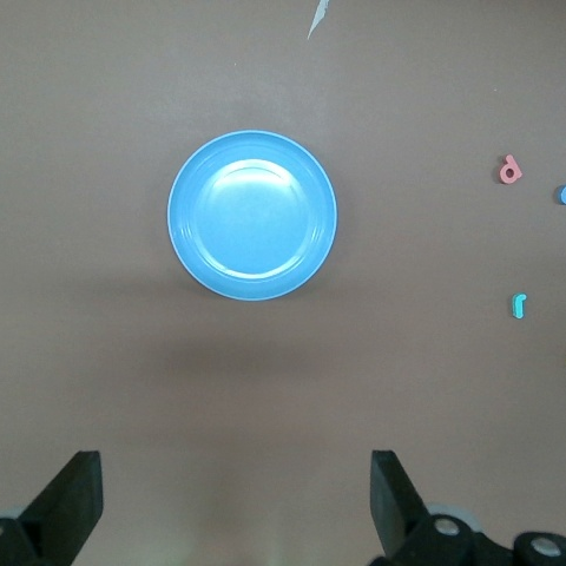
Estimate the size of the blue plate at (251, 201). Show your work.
Physical span ~ 19.6 cm
Opposite edges: (252, 131), (252, 300)
Span in pixels = 300 - 131 = 169 px
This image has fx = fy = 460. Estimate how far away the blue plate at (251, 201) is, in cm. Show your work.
Distance from the camera = focal length * physical span / span in pixels = 460 * 19.6 / 169 = 53.3 cm
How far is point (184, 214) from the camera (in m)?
0.535
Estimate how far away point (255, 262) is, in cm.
56.0
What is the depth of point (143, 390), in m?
0.588
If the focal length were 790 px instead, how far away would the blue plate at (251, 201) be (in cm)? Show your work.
Distance from the camera = focal length * physical span / span in pixels = 790 * 19.6 / 169 = 91.6 cm
